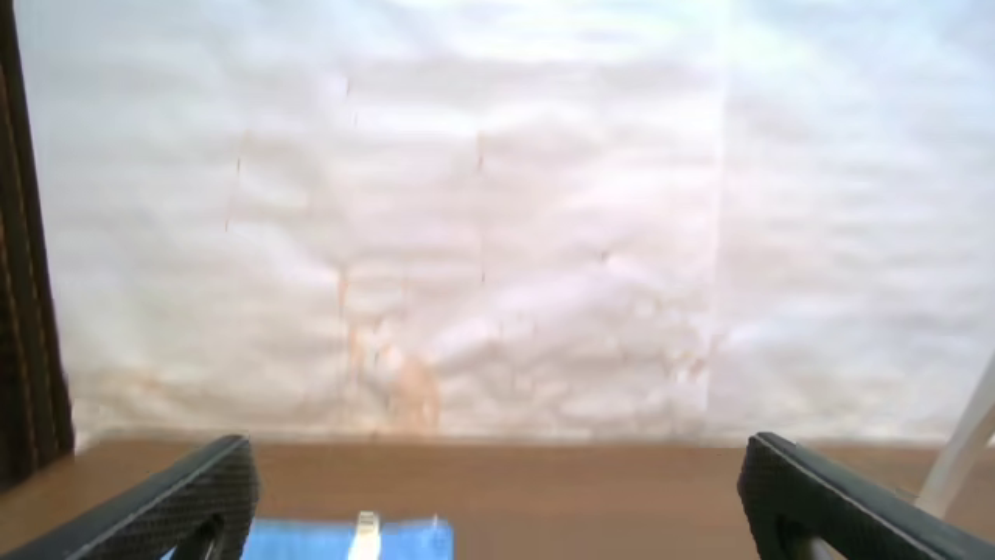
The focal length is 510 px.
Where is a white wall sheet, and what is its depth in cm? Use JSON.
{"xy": [381, 192], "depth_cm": 62.4}
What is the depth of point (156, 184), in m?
0.622
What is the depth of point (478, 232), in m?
0.636
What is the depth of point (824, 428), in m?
0.675
